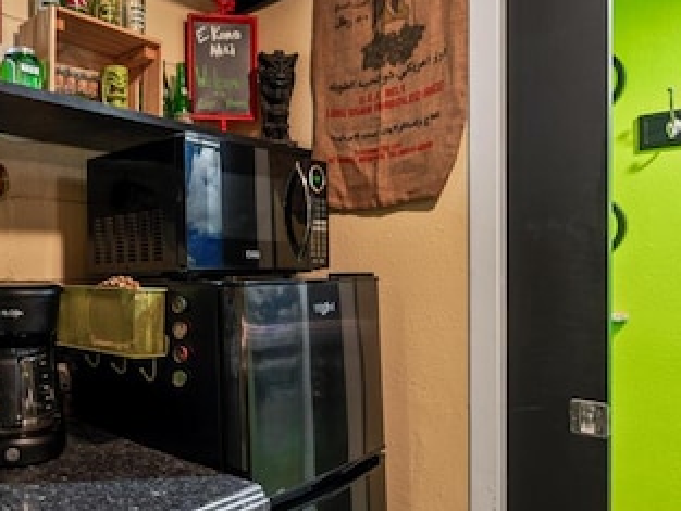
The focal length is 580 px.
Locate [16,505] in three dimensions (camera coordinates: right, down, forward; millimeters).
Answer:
(-478, 367, 833)

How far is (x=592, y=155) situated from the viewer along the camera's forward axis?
1.18 m

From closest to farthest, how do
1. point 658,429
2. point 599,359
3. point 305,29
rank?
point 599,359 → point 305,29 → point 658,429

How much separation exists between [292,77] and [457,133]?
1.72 feet

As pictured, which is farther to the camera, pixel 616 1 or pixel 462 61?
pixel 616 1

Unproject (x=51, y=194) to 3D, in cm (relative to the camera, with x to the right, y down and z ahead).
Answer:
(-71, -15, 138)

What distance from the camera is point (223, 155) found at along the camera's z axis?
3.98 feet

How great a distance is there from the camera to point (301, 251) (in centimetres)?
137

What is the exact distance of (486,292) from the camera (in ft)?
4.23

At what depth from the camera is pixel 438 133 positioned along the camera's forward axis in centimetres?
136

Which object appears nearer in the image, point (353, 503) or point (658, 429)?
point (353, 503)

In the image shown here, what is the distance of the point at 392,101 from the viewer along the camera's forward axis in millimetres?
1436

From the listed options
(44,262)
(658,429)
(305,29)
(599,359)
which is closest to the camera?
(599,359)

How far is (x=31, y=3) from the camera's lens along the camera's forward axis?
1.33 metres

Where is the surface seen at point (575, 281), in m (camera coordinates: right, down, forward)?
(0.48, 0.05, 1.19)

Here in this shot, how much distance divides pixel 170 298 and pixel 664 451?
1.84m

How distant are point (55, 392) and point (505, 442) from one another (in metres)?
0.93

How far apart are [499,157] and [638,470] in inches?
58.2

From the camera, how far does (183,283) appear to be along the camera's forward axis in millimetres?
1089

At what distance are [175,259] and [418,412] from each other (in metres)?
0.69

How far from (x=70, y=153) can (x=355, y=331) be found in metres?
0.84

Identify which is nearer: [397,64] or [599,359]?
[599,359]

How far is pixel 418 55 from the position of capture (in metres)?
1.39
